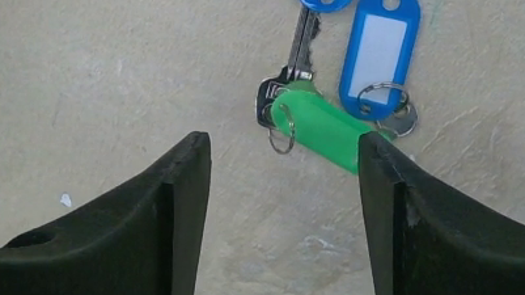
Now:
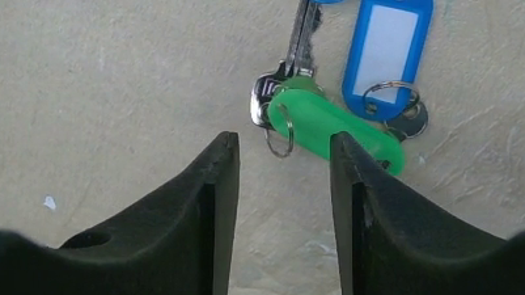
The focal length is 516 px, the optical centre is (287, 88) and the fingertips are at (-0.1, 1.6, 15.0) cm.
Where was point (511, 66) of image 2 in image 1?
[492, 70]
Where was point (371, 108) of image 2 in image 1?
[365, 108]
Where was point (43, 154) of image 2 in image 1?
[62, 153]
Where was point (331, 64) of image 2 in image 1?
[329, 69]
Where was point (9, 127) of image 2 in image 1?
[31, 128]
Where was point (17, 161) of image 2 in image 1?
[37, 160]
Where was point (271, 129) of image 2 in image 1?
[273, 129]
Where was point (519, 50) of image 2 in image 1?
[498, 55]
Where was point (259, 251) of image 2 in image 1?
[262, 245]
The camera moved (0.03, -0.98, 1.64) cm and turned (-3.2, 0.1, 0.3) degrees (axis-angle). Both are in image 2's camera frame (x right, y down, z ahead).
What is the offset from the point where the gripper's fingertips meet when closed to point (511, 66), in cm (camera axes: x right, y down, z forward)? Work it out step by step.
Match in image 1: (492, 70)
Lens distortion: small
With the camera's turn undone = (492, 70) rotated by (3.2, -0.1, -0.3) degrees = (492, 40)
Parallax in y = 40 - 66 = -26 px
Pixels from centre = 40 - 88 = -48 px
Depth = (focal length * move down - pixels from centre * move ahead) / parallax = (516 * (-0.98) - (-48) * 1.64) / (-26) = (-505.68 - (-78.72)) / (-26) = -426.96 / (-26) = 16.4 cm
Right of the camera = (x - centre x) * depth / focal length = (511 - 287) * 16.4 / 516 = 7.1 cm
Down from the camera = (y - centre y) * depth / focal length = (66 - 88) * 16.4 / 516 = -0.7 cm
Offset = (right, down, depth) - fingertips = (7.1, -0.7, 16.4) - (-0.1, 1.6, 15.0) = (7.2, -2.3, 1.4) cm
Between the fingers? no
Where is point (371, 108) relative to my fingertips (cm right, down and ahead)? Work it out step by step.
Match in image 1: (365, 108)
Lens distortion: small
With the camera's turn undone = (365, 108) rotated by (3.2, -0.1, -0.3) degrees = (364, 79)
Parallax in y = 79 - 108 = -29 px
Pixels from centre = 79 - 88 = -9 px
Depth = (focal length * move down - pixels from centre * move ahead) / parallax = (516 * (-0.98) - (-9) * 1.64) / (-29) = (-505.68 - (-14.76)) / (-29) = -490.92 / (-29) = 16.9 cm
Right of the camera = (x - centre x) * depth / focal length = (371 - 287) * 16.9 / 516 = 2.8 cm
Down from the camera = (y - centre y) * depth / focal length = (108 - 88) * 16.9 / 516 = 0.7 cm
Offset = (right, down, depth) - fingertips = (2.8, 0.7, 16.9) - (-0.1, 1.6, 15.0) = (2.9, -0.9, 1.9) cm
Between the fingers? no
